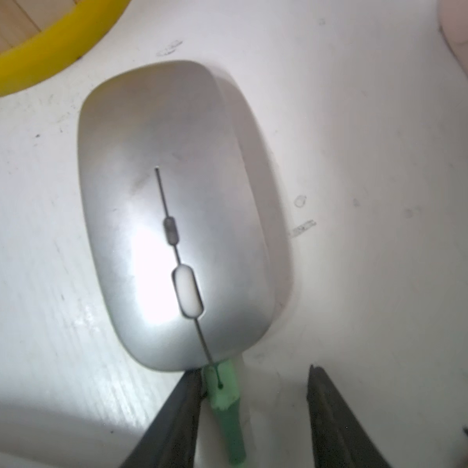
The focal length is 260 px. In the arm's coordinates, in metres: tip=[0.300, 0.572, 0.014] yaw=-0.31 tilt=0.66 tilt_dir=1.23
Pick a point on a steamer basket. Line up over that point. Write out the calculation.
Steamer basket: at (3, 77)
Spot straight below the gripper: (256, 381)
Gap right in the image ≈ -0.104 m
Gap up in the image ≈ 0.108 m
Image right, in the arm's axes = (cos(yaw), sin(yaw)) = (cos(-0.31), sin(-0.31)) = (0.952, -0.305)
Image up, in the arm's axes = (-sin(yaw), cos(yaw)) = (0.305, 0.952)
Move = gap right × image right + gap up × image up = -0.104 × (0.952, -0.305) + 0.108 × (0.305, 0.952) = (-0.066, 0.135) m
Target = tip + move = (0.300, 0.572) + (-0.066, 0.135) = (0.234, 0.707) m
Distance to move = √((-0.066)² + 0.135²) = 0.150 m
Lined up already (within 0.02 m)? 0.150 ≥ 0.02, so no
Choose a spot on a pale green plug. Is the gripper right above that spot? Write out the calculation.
Pale green plug: at (225, 401)
Spot straight below the gripper: (256, 381)
Gap right in the image ≈ -0.011 m
Gap up in the image ≈ -0.005 m
Image right, in the arm's axes = (cos(yaw), sin(yaw)) = (cos(-0.31), sin(-0.31)) = (0.952, -0.305)
Image up, in the arm's axes = (-sin(yaw), cos(yaw)) = (0.305, 0.952)
Move = gap right × image right + gap up × image up = -0.011 × (0.952, -0.305) + (-0.005) × (0.305, 0.952) = (-0.012, -0.001) m
Target = tip + move = (0.300, 0.572) + (-0.012, -0.001) = (0.288, 0.571) m
Distance to move = √((-0.012)² + (-0.001)²) = 0.012 m
Lined up (within 0.02 m)? 0.012 < 0.02, so yes
